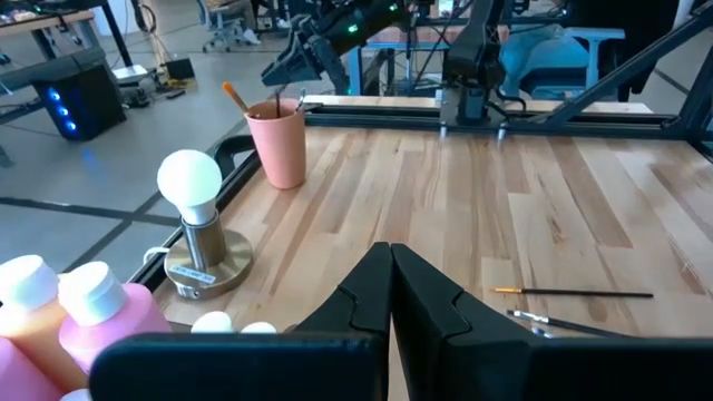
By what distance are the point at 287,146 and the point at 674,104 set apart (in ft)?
10.33

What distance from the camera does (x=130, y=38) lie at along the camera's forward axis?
428.3cm

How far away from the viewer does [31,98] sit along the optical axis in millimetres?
2976

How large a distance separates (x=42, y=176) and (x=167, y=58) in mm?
2171

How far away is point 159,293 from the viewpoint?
0.41m

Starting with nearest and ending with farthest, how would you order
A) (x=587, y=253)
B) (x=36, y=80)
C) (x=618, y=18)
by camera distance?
(x=587, y=253) < (x=618, y=18) < (x=36, y=80)

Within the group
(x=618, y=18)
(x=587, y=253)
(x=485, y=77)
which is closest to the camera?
(x=587, y=253)

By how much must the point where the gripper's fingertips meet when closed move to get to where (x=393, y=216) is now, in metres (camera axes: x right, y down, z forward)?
(0.038, -0.001, 0.391)

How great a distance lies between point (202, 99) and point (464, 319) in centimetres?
389.5

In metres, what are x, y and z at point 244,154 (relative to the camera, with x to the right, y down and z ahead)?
(-0.204, -0.088, 0.644)

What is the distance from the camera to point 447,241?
45.4cm

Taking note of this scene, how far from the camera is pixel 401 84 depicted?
8.753 feet

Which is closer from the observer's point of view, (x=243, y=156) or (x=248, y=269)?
(x=248, y=269)

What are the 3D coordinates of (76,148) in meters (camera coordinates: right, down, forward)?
(-2.171, -0.419, 2.744)

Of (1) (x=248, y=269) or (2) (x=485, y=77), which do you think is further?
(2) (x=485, y=77)

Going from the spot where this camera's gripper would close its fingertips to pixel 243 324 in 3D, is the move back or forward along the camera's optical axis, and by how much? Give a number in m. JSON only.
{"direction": "forward", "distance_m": 0.258}

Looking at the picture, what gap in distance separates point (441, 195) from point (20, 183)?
116.97 inches

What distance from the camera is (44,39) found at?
9.917ft

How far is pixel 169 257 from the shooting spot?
0.41 meters

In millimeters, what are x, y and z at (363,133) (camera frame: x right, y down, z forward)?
(10, -142, 731)

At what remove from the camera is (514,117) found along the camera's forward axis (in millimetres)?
695

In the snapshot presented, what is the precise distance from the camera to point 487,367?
0.144 feet

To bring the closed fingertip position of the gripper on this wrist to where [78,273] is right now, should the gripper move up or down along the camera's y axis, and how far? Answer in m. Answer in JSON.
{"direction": "down", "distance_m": 0.021}

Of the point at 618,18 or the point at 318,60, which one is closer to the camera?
the point at 318,60

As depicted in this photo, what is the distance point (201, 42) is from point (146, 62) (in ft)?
4.20

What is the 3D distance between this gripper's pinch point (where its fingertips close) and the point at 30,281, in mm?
224

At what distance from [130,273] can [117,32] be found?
3.13 m
